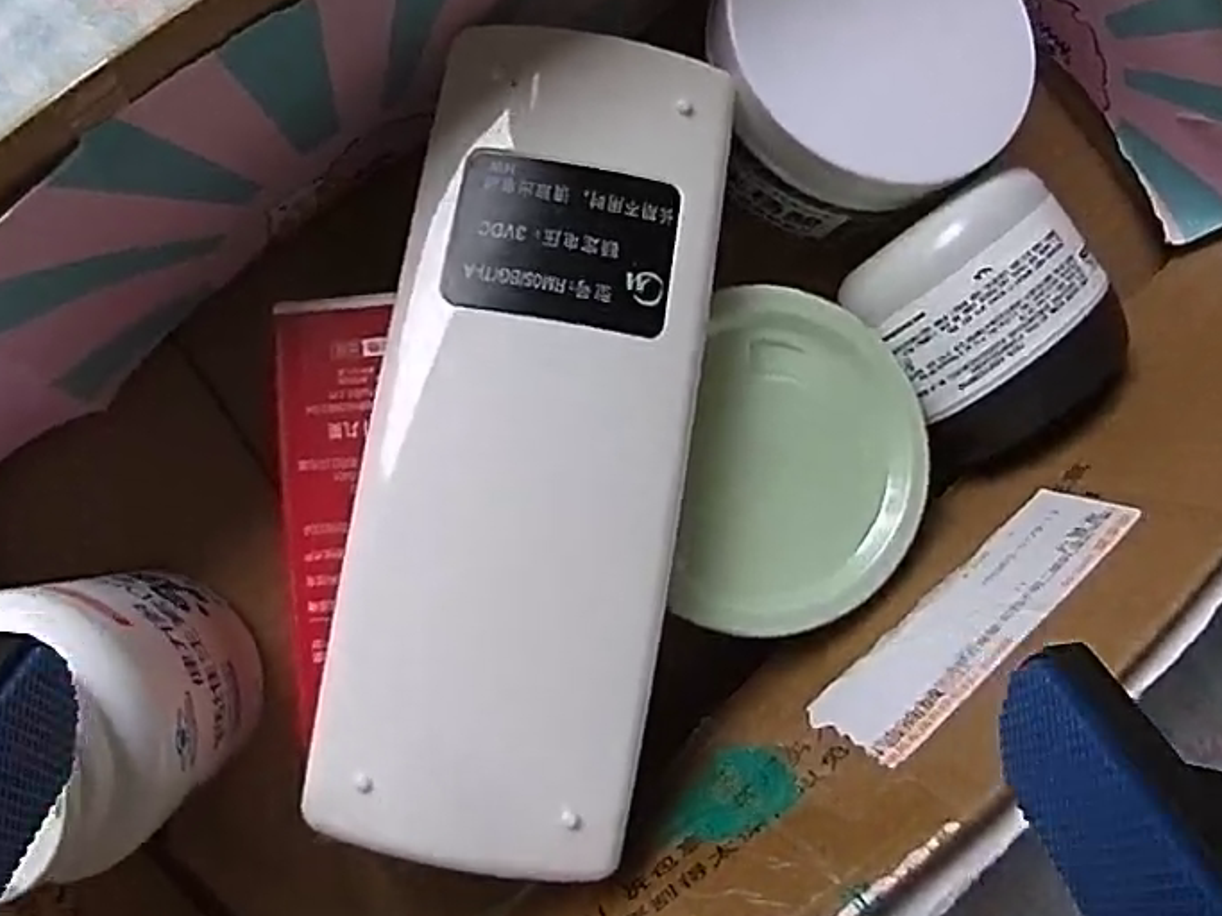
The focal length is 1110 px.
(1) If someone accidentally deleted half the image and the pale green lid survived, which half went, right or left?
Solution: left
(2) Suppose a toy car drives from the pale green lid straight to the photo's right side. Does it have to cross the middle of the photo?
Solution: no
